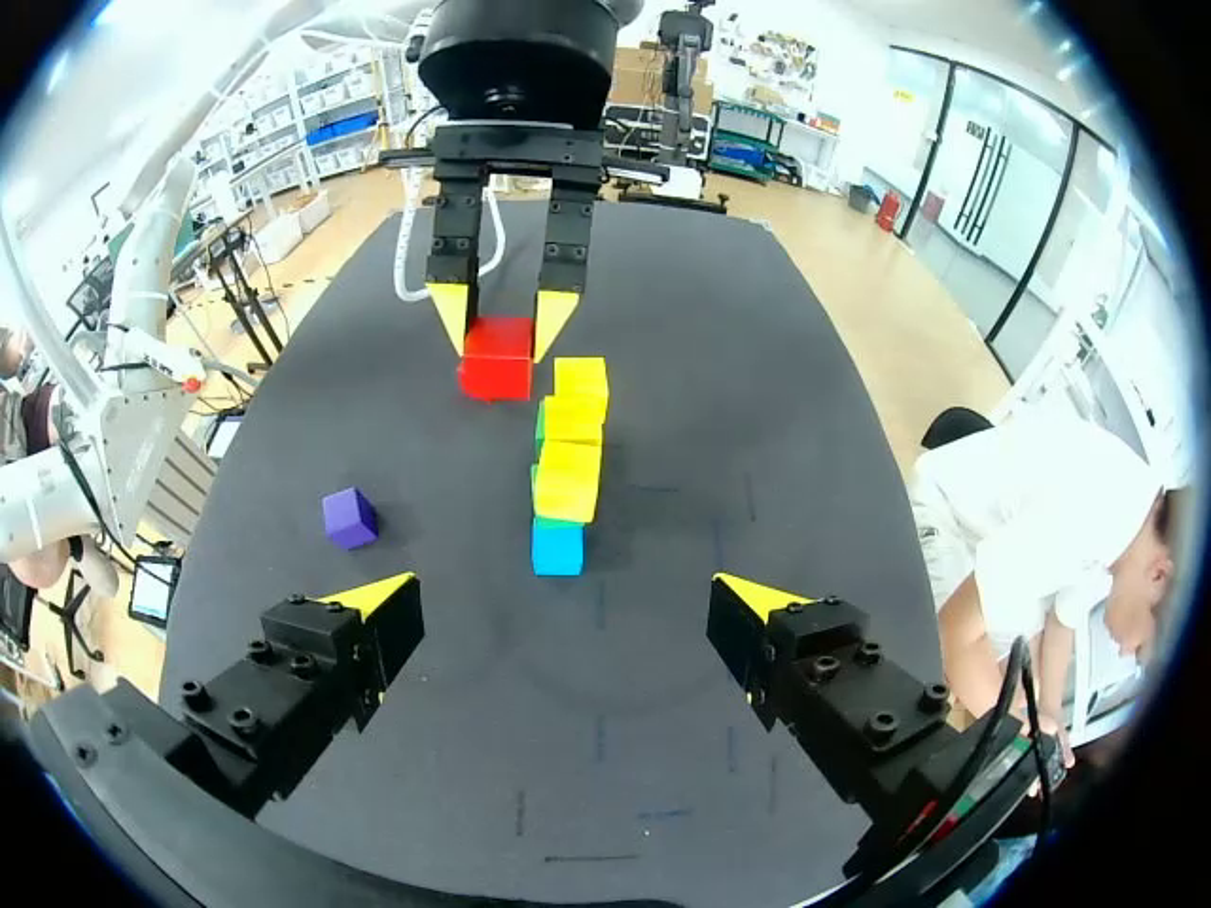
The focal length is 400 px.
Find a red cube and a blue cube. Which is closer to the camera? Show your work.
Red cube: at (498, 350), depth ≈ 17.4 cm
Blue cube: at (557, 547), depth ≈ 23.3 cm
Comparison: 17.4 < 23.3
Closer: red cube
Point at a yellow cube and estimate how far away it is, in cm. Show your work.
Pixel: (570, 468)
Endpoints: (562, 518), (572, 443)
Size in the image = √((572 − 562)² + (518 − 443)²) = 76 px
Physical size ≈ 3.8 cm
Distance from the camera = focal length × physical size ÷ size in the image = 400 × 3.8 ÷ 76 = 20.0 cm
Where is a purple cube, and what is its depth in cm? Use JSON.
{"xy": [351, 524], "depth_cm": 23.2}
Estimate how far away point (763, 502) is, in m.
0.285
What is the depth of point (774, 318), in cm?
42.1
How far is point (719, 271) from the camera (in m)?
0.473
